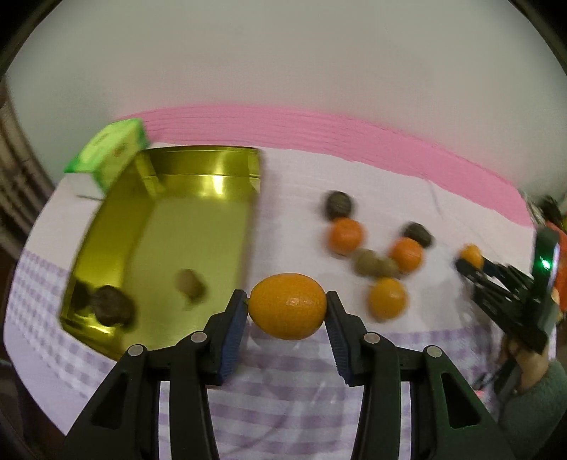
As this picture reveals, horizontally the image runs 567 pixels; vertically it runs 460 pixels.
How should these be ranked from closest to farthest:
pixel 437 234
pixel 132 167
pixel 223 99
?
pixel 132 167 < pixel 437 234 < pixel 223 99

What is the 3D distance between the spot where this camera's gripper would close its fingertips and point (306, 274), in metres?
0.084

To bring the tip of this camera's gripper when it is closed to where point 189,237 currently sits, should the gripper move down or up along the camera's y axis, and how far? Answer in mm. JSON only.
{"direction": "up", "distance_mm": 37}

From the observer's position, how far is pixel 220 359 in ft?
0.225

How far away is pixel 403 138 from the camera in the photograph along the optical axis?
37.1 centimetres

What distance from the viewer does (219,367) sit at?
2.59 inches

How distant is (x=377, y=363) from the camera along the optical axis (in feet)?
0.202

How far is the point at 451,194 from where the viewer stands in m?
0.308

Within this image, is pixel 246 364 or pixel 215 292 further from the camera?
pixel 215 292

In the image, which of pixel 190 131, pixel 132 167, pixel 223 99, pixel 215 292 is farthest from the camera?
pixel 223 99

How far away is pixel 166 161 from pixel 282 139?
0.590 feet

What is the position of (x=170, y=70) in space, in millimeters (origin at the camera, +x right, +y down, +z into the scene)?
(-231, -345, 296)

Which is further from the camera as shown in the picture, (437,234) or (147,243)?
(437,234)

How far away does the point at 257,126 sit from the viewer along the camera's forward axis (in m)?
0.338

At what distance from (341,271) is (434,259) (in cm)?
13.8

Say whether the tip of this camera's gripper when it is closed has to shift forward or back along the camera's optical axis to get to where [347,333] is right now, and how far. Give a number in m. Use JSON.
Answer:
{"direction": "back", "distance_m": 0.049}

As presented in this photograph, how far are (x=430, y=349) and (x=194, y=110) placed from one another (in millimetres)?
492

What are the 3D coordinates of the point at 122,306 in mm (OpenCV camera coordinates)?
(-152, 63, 156)

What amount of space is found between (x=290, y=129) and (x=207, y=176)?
0.170 meters

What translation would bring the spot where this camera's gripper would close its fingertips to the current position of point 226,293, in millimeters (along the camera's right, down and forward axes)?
(-53, 15, 64)

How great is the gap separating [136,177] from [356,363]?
0.307 m

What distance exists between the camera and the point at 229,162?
24.9cm

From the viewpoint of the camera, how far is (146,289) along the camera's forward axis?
185mm

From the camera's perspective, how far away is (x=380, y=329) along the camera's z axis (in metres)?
0.187

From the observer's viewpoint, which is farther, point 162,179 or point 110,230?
point 162,179

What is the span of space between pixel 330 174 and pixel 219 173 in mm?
151

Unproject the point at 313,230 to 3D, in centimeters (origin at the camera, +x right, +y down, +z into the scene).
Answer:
(3.2, -1.0, 23.9)
